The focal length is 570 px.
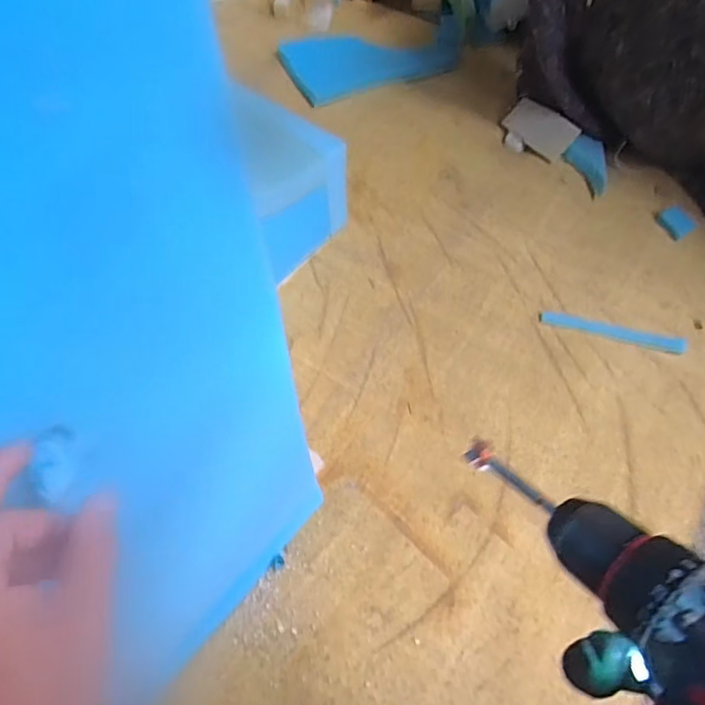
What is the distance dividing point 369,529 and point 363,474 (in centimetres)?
8.1

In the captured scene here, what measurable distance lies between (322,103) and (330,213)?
1.344ft

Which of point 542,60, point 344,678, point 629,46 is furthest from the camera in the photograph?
point 542,60

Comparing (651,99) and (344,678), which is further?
(651,99)

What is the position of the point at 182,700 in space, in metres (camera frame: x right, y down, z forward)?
(-0.199, 0.407, 0.671)

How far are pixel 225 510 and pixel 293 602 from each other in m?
0.149

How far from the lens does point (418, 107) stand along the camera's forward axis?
1.274 m

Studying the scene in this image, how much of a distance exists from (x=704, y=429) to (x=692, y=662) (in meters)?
0.816

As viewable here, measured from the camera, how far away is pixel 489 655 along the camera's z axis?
0.720m

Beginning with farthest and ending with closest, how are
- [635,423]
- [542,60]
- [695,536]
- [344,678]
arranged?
[542,60], [635,423], [695,536], [344,678]

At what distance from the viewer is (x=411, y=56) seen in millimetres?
1342

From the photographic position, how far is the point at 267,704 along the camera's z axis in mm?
688

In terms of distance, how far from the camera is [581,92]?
110.5 centimetres

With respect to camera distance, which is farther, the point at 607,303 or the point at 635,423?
the point at 607,303

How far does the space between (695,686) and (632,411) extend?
0.769 meters

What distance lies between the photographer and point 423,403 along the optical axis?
0.912 meters

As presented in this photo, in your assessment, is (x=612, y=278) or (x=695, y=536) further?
(x=612, y=278)

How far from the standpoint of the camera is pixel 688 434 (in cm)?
90.0

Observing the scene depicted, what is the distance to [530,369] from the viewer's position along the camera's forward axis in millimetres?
947

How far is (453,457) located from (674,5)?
77.9cm

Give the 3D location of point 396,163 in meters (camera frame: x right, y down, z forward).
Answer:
(0.090, -0.386, 1.174)

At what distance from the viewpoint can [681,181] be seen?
1122mm

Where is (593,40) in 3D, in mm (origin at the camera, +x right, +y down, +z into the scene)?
(425, -551, 1013)
